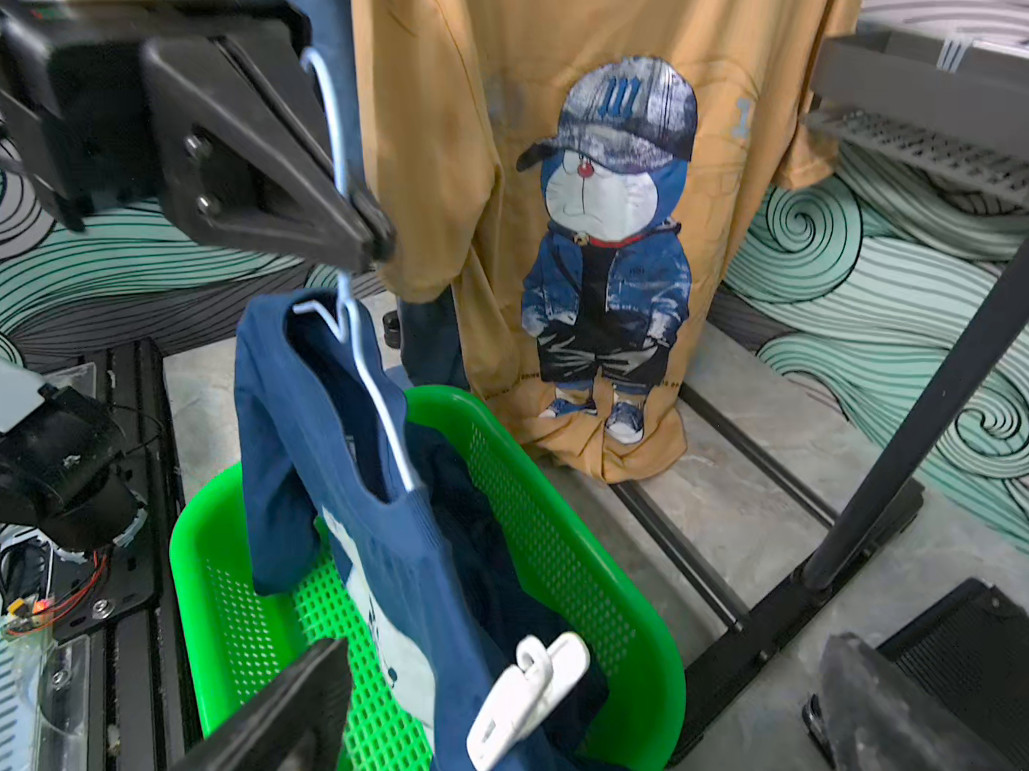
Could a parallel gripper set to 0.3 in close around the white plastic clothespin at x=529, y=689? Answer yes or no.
No.

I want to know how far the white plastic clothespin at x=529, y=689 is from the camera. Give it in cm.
16 cm.

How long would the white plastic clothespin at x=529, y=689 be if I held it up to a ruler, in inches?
2 in.

